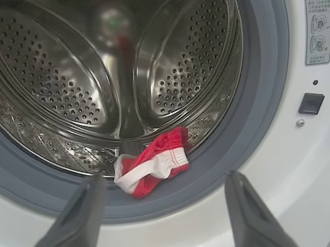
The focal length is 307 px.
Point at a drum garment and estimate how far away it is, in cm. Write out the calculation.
Location: (154, 167)
Endpoints: (116, 183), (185, 149)
Size in pixels = √((185 − 116)² + (183 − 149)²) = 77 px
Real size ≈ 9.8 cm
Distance from the camera = focal length × real size / size in pixels = 307 × 9.8 / 77 = 39.1 cm
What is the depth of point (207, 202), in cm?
38.5
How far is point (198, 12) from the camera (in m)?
0.597
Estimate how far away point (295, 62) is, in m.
0.305
